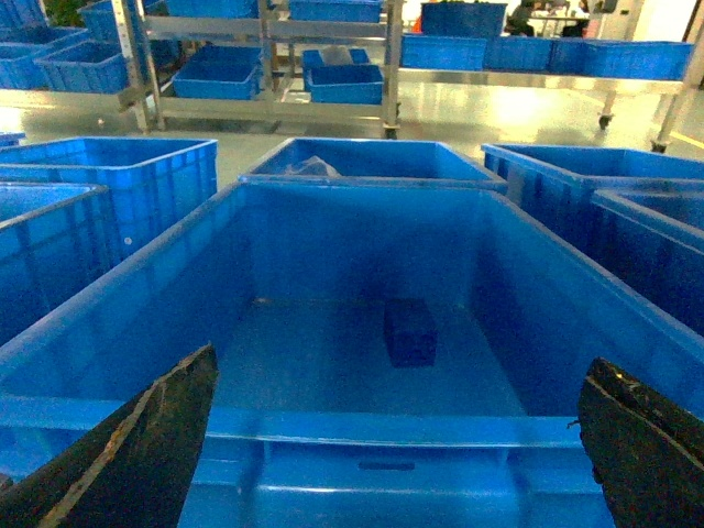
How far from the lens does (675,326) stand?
232mm

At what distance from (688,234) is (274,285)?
0.455 meters

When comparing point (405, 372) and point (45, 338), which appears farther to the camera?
point (405, 372)

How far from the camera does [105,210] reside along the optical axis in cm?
50.9

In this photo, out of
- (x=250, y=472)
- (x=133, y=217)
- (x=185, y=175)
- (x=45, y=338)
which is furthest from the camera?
(x=185, y=175)

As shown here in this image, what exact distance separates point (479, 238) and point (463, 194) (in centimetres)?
5.8

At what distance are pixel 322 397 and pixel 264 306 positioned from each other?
188mm

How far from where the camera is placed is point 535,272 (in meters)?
0.390

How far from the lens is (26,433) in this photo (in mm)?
164

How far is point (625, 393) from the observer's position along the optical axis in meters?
0.085

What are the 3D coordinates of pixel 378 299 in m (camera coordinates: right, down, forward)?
(0.022, 0.037, 0.594)

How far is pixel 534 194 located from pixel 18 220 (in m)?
0.697

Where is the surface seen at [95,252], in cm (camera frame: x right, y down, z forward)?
(-30.0, -2.2, 49.3)

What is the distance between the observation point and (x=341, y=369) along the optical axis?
0.467 m

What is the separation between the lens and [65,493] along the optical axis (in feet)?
0.201

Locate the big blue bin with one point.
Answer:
[363,425]

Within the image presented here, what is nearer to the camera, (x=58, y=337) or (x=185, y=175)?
(x=58, y=337)

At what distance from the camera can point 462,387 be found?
440 millimetres
